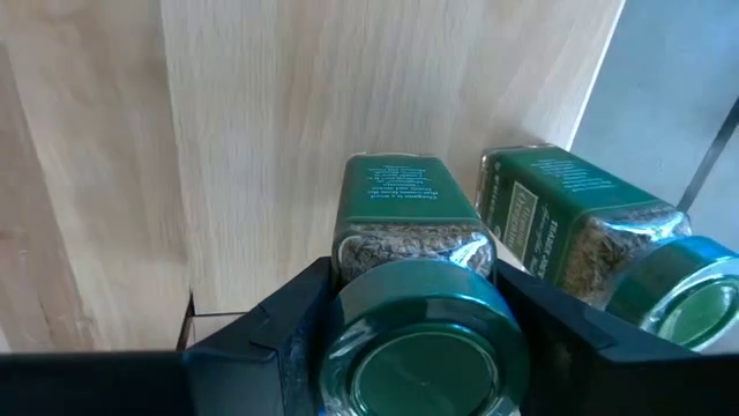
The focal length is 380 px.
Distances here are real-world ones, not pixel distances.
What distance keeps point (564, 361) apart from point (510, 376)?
1.3 cm

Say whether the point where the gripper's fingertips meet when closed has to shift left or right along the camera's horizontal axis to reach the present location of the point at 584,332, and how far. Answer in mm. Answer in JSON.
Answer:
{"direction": "right", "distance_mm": 25}

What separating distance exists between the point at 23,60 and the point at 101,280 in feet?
0.41

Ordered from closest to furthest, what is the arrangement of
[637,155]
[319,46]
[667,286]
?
[667,286], [319,46], [637,155]

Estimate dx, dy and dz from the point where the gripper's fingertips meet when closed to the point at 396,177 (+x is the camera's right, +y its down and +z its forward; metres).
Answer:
(-0.004, -0.029, 0.016)

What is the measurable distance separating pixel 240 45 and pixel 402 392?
13.6 cm

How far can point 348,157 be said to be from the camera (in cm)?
17.6

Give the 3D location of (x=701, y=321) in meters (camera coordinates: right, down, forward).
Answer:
(0.101, 0.035, 0.115)

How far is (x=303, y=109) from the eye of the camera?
16.1 cm

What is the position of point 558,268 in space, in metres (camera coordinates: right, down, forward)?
(0.069, 0.023, 0.142)

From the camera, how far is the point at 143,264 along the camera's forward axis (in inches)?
8.96

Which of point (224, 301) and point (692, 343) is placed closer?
point (692, 343)

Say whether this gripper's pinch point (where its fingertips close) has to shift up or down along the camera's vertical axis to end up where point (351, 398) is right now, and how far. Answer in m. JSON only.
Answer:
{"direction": "down", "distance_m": 0.019}

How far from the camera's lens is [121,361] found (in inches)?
1.36

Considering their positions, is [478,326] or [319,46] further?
[319,46]

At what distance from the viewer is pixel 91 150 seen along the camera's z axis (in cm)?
19.1

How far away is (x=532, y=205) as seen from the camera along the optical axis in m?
0.15

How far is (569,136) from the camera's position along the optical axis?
0.20 m

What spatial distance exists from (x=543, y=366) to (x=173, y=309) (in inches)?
9.67

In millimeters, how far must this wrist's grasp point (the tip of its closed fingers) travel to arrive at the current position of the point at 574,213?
67

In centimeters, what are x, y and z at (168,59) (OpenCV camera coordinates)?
(-8.0, -5.7, 14.2)

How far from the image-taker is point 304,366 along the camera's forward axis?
0.07 meters

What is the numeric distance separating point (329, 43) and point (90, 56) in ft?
0.38

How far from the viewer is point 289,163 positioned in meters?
0.17

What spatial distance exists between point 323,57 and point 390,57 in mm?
28

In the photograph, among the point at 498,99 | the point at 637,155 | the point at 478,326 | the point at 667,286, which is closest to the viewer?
the point at 478,326

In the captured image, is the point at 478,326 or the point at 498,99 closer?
the point at 478,326
